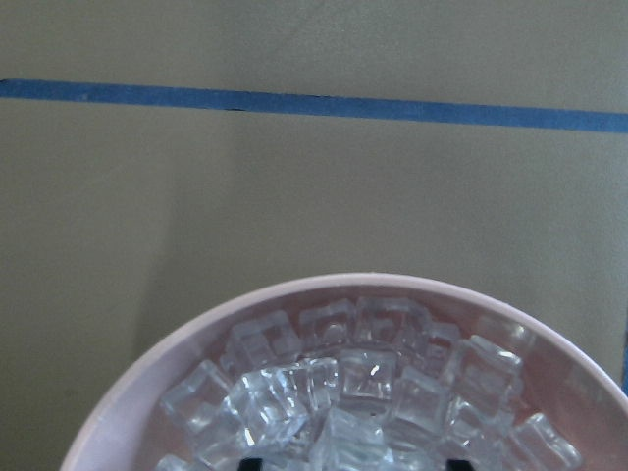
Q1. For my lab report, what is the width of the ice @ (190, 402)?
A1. approximately 1.7 centimeters

